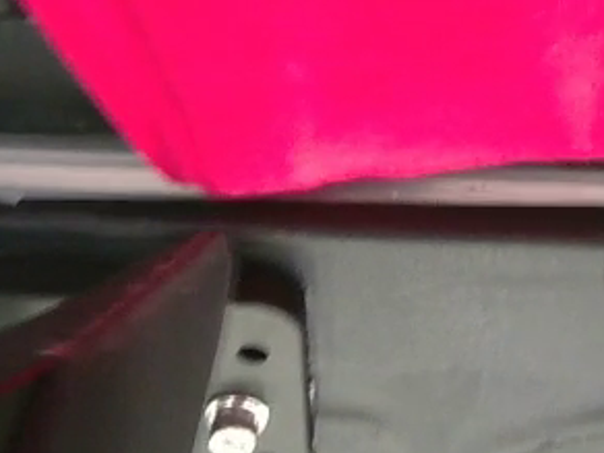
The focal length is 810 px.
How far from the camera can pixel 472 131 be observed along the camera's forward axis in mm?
135

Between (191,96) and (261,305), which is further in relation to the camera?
(261,305)

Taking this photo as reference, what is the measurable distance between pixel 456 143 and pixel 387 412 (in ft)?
0.25

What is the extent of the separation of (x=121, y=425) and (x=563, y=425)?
0.12 m

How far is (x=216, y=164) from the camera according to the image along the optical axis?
0.14 m

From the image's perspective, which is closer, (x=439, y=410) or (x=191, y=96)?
(x=191, y=96)

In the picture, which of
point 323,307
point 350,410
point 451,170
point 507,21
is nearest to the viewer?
point 507,21

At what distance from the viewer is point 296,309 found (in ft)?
0.54

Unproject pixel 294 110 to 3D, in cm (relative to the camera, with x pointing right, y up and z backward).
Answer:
(-0.1, 1.9, -13.4)

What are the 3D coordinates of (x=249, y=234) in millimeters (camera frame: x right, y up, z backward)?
(-9, -1, -156)

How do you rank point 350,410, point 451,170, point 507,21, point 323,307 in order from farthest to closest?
point 350,410, point 323,307, point 451,170, point 507,21

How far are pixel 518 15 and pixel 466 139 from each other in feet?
0.08

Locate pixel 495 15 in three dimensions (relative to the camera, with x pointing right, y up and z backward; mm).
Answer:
(29, 32, -118)

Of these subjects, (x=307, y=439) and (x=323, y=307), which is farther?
(x=307, y=439)

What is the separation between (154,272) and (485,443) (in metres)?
0.10

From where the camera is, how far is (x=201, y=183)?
150 mm

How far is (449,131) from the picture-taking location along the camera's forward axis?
13.5 centimetres

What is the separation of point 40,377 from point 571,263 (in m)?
0.10

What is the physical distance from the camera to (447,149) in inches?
5.46

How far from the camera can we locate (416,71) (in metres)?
0.13

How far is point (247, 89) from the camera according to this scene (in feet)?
0.43

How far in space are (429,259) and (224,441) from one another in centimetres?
6.9

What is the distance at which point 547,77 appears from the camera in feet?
0.41
